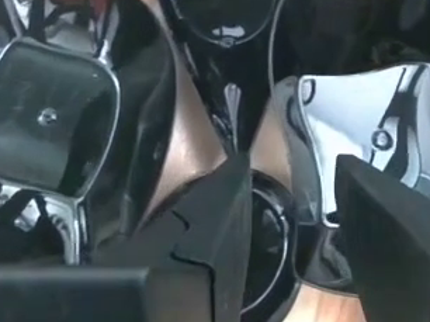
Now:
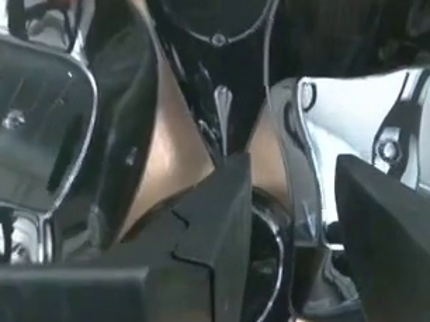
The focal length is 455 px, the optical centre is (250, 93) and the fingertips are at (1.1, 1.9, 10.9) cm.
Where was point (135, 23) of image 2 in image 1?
[154, 29]
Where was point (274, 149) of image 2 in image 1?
[279, 139]
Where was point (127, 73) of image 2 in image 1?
[148, 73]
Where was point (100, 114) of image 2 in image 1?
[126, 111]
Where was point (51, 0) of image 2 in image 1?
[79, 11]
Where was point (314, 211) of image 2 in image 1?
[315, 199]
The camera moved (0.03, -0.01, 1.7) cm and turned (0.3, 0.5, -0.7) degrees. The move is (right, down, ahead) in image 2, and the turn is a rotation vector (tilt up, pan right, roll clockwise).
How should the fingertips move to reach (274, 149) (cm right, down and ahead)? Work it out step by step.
Match in image 1: (279, 139)
Lens distortion: small
Corrected for the turn = (279, 139) rotated by (-0.3, -0.5, 0.7) degrees = (274, 142)
Disparity in y = 142 - 149 = -7 px, too small to triangulate
Estimated depth ≈ 14.5 cm
Right of the camera = (x - centre x) × depth / focal length = (274 - 250) × 14.5 / 455 = 0.8 cm
Down from the camera = (y - centre y) × depth / focal length = (149 - 93) × 14.5 / 455 = 1.8 cm
Offset = (right, down, depth) - fingertips = (0.8, 1.8, 14.5) - (1.1, 1.9, 10.9) = (-0.3, -0.1, 3.6) cm
Between the fingers? no
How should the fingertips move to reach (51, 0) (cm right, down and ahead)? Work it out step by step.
Match in image 1: (79, 11)
Lens distortion: small
Corrected for the turn = (79, 11) rotated by (-0.3, -0.5, 0.7) degrees = (76, 11)
Disparity in x = 76 - 51 = 25 px
Pixels from centre = 76 - 250 = -174 px
Depth = (focal length × move right - pixels from centre × move ahead) / disparity = (455 × 0.03 - (-174) × 1.7) / 25 = (13.65 - (-295.8)) / 25 = 309.45 / 25 = 12.4 cm
Right of the camera = (x - centre x) × depth / focal length = (51 - 250) × 12.4 / 455 = -5.4 cm
Down from the camera = (y - centre y) × depth / focal length = (0 - 93) × 12.4 / 455 = -2.5 cm
Offset = (right, down, depth) - fingertips = (-5.4, -2.5, 12.4) - (1.1, 1.9, 10.9) = (-6.5, -4.4, 1.5) cm
Between the fingers? no
